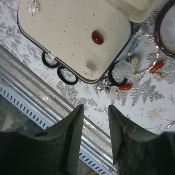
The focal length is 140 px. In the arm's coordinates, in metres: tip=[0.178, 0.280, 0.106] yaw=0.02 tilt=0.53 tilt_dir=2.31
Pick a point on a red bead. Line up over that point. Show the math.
Red bead: at (97, 37)
Where the gripper would land: (117, 75)
Error right in the picture ~ -0.021 m
Error up in the picture ~ 0.060 m
Picture right, in the arm's axes = (cos(yaw), sin(yaw)) = (cos(0.02), sin(0.02)) = (1.000, 0.020)
Picture up, in the arm's axes = (-sin(yaw), cos(yaw)) = (-0.020, 1.000)
Move = error right * picture right + error up * picture up = -0.021 * (1.000, 0.020) + 0.060 * (-0.020, 1.000) = (-0.022, 0.060) m
New position = tip + move = (0.178, 0.280) + (-0.022, 0.060) = (0.156, 0.340) m
Distance to move = sqrt((-0.022)**2 + 0.060**2) = 0.064 m
Already lined up (within 0.02 m)? 0.064 >= 0.02, so no
